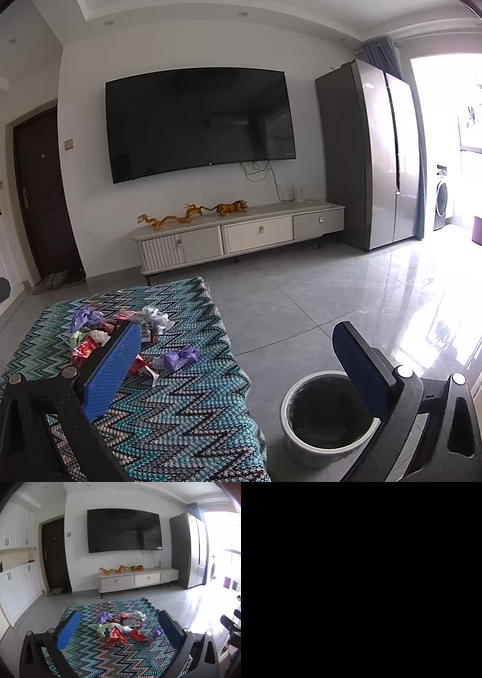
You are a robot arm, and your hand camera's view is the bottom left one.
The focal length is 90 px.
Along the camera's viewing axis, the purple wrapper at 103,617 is 0.4 m out.
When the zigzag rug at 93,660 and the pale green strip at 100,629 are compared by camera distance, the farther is the pale green strip.
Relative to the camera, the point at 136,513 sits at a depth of 1.5 m.
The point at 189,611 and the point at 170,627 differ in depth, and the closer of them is the point at 170,627.
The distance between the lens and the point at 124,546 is 1.7 m.
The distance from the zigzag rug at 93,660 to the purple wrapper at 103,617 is 0.2 m.
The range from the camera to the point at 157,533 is 1.7 m.
